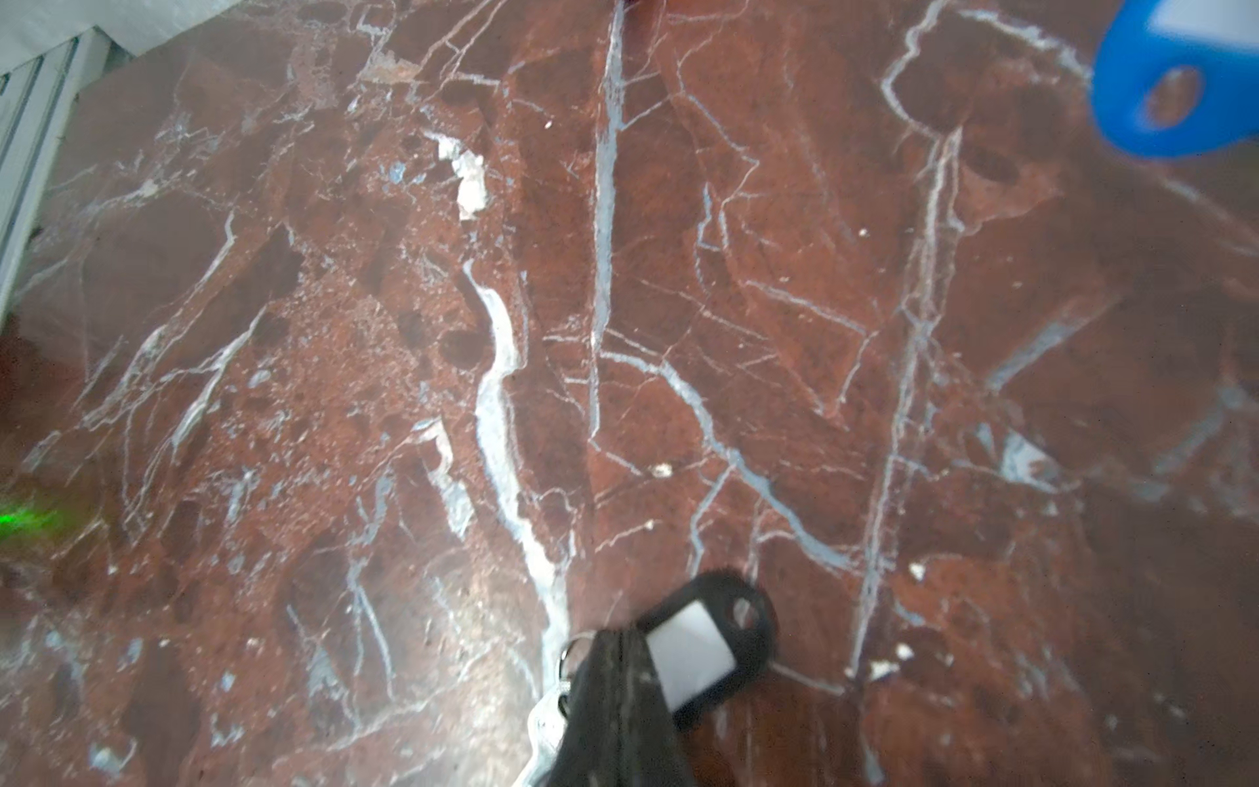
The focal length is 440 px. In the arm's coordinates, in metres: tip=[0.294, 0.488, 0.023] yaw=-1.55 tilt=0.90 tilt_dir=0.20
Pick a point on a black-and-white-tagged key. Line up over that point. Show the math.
Black-and-white-tagged key: pixel (701, 650)
Spot straight below the gripper: (618, 646)
Gap right in the image ~ 0.019 m
Gap up in the image ~ -0.001 m
Image right, in the arm's axes = (cos(yaw), sin(yaw)) = (cos(-1.55), sin(-1.55)) = (0.021, -1.000)
Image up, in the arm's axes = (-sin(yaw), cos(yaw)) = (1.000, 0.021)
Move = gap right * image right + gap up * image up = 0.019 * (0.021, -1.000) + (-0.001) * (1.000, 0.021) = (-0.001, -0.019) m
New position = tip + move = (0.294, 0.488) + (-0.001, -0.019) = (0.293, 0.469) m
Distance to move = sqrt((-0.001)**2 + (-0.019)**2) = 0.019 m
Lined up before the move (within 0.02 m)? 0.019 < 0.02, so yes
